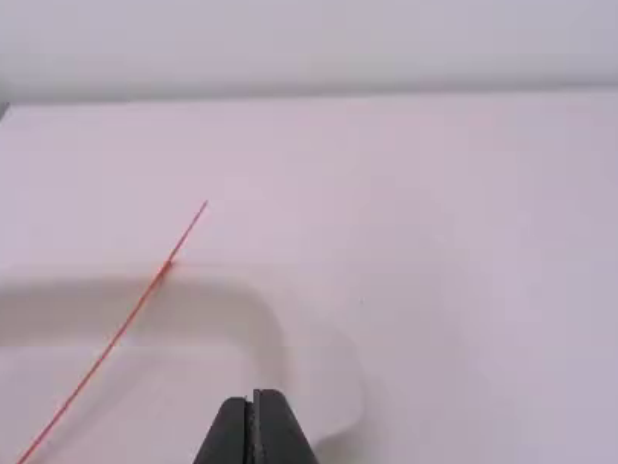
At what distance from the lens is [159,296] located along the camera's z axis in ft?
1.032

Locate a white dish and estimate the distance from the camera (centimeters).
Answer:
[310, 359], 27.2 centimeters

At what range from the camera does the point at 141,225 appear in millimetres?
397

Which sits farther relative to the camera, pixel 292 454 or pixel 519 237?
pixel 519 237

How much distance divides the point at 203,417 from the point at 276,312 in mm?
60

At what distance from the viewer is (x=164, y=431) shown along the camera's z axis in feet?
0.908

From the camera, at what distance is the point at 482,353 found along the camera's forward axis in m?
0.328

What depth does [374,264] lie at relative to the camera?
379 millimetres

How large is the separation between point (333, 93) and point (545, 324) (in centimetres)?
30.9

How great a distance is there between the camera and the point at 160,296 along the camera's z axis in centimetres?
31.5

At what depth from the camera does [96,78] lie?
53.9 centimetres

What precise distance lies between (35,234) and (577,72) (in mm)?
506

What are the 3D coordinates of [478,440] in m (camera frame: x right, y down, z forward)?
(0.078, 0.096, 0.288)

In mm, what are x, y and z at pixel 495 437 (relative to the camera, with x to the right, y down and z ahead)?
(86, 95, 290)

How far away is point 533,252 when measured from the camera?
15.57 inches

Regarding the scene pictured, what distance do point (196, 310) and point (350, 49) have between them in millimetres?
326

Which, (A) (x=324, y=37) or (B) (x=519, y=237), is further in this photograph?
(A) (x=324, y=37)

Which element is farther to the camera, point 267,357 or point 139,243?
point 139,243
